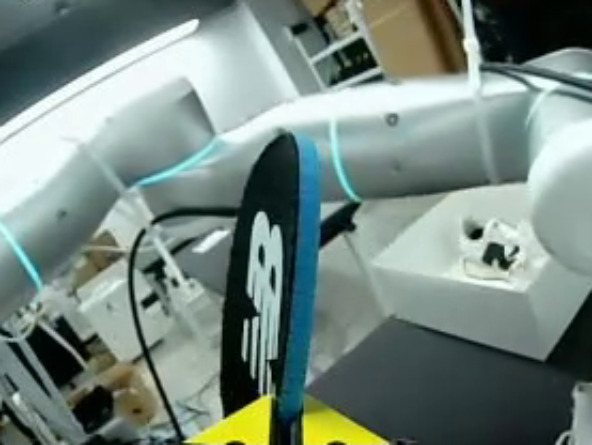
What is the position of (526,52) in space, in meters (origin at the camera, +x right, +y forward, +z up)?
(1.934, 3.261, 1.437)

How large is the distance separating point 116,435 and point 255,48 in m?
4.318

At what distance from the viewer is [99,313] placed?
11.332 ft

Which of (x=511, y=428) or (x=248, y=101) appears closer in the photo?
(x=511, y=428)

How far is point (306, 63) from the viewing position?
519.3 cm

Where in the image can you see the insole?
(270, 270)

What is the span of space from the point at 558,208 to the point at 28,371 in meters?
2.177

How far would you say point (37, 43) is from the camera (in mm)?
3999

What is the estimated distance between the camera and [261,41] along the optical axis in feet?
16.454

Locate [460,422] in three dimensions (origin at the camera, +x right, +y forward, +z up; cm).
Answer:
(24.1, 58.2, -28.8)

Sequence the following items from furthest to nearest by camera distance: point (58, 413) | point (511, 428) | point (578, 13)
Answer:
point (578, 13)
point (58, 413)
point (511, 428)

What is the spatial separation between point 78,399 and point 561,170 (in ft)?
8.580

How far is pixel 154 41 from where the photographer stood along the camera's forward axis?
14.733 ft

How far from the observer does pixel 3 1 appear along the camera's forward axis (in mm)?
2989

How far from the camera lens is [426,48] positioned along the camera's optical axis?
128.75 inches

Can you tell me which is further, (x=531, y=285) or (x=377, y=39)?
(x=377, y=39)

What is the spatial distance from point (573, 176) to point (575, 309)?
1.768 feet

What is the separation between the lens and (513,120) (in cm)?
27.3
